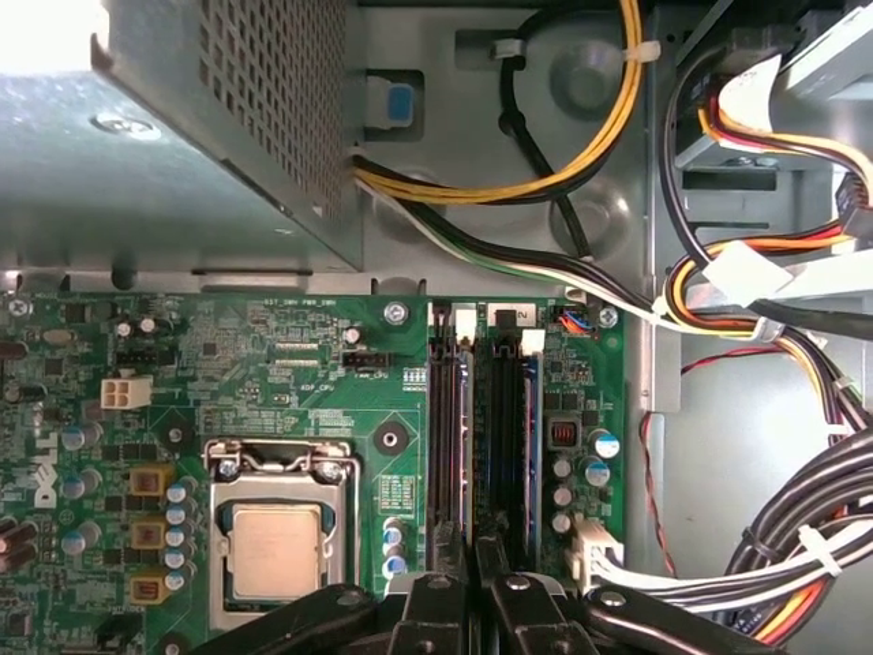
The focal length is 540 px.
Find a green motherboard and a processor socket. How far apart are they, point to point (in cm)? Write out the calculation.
Green motherboard: at (216, 456), depth ≈ 18.4 cm
Processor socket: at (274, 562), depth ≈ 18.1 cm
Difference in the image plane ≈ 4.1 cm
Depth difference = 18.4 - 18.1 = 0.3 cm
Total distance = √(difference in the image plane² + depth difference²) = √(4.1² + 0.3²) = 4.1 cm
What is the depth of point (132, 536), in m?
0.18
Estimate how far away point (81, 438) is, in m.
0.18
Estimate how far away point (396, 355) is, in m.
0.19
